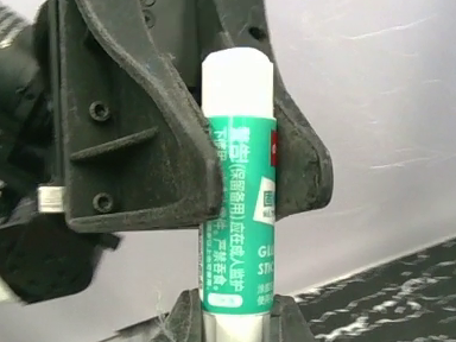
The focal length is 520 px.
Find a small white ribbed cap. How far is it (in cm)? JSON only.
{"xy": [238, 69], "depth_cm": 12.2}
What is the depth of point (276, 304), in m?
0.135
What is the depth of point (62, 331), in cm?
81.8
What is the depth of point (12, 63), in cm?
22.5
